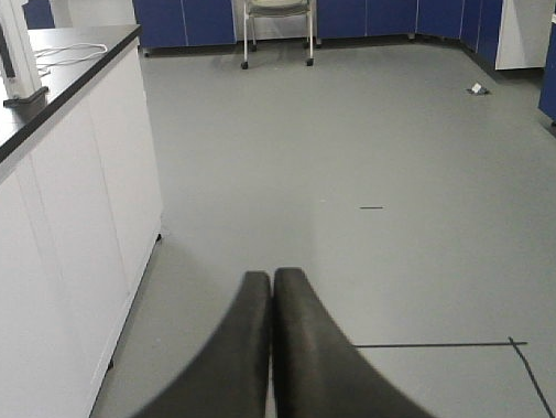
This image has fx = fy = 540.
[request] How far is point (61, 248) from where the picture was taken?
[reply] 1.19 metres.
[request] How far into the scene is point (417, 94), counting from the camera?
[reply] 3.29 metres.
[request] Quick one: depth of point (39, 95)?
[reply] 1.15 metres.
[request] Need the closer of point (471, 322) and point (453, 213) to the camera.
[reply] Point (471, 322).
[request] I'd like to know which is nearer the camera: point (149, 287) or point (206, 220).
[reply] Point (149, 287).
